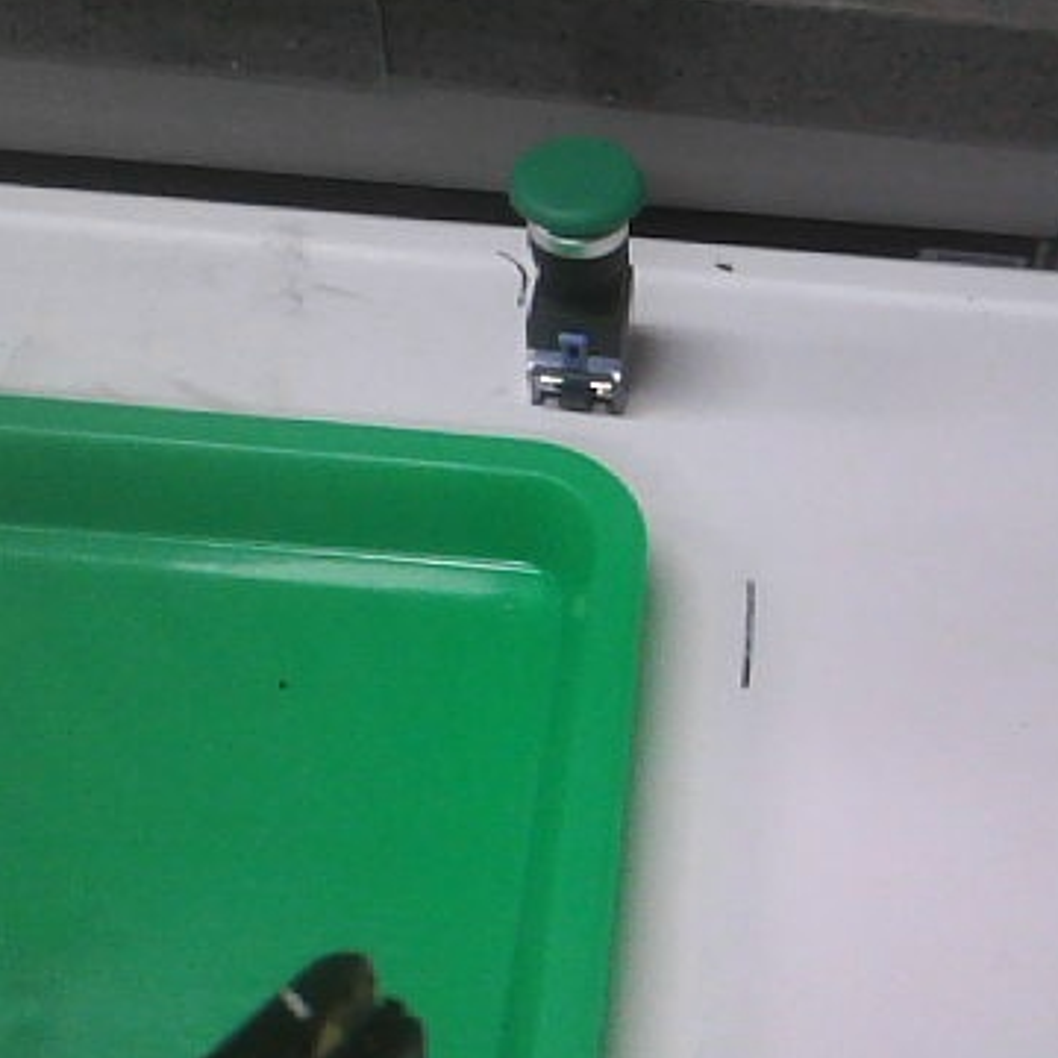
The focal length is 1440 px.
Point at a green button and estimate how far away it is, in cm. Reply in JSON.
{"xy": [577, 186], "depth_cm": 40.2}
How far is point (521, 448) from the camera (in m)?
0.403
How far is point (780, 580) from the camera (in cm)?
42.4
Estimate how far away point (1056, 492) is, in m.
0.455
